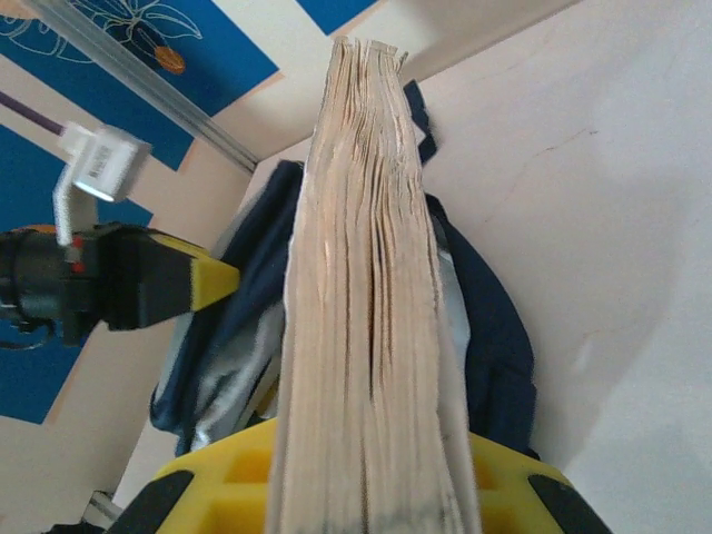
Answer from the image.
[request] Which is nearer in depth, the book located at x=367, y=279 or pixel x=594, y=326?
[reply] the book located at x=367, y=279
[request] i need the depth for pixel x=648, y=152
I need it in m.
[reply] about 0.376 meters
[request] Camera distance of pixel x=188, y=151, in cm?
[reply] about 94.4 centimeters
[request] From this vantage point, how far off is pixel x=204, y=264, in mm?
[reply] about 285 millimeters
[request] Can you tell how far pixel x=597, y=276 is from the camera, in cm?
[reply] about 35.2 centimeters
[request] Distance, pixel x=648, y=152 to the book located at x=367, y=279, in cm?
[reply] about 41.3 centimeters
